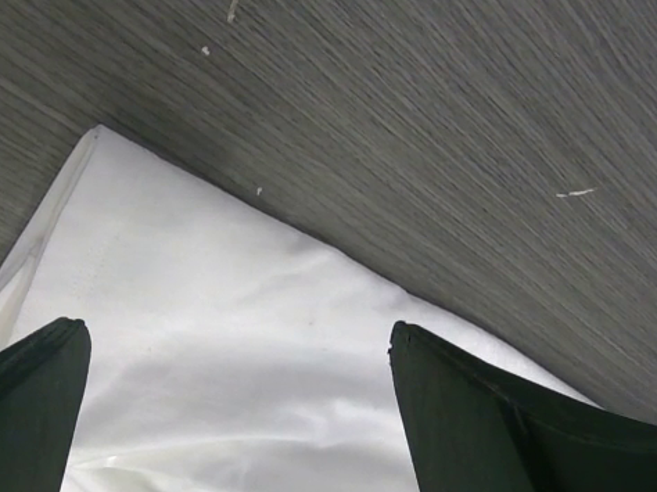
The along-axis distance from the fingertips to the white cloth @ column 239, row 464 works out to 12 mm.
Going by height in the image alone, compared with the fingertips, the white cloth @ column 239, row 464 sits lower.
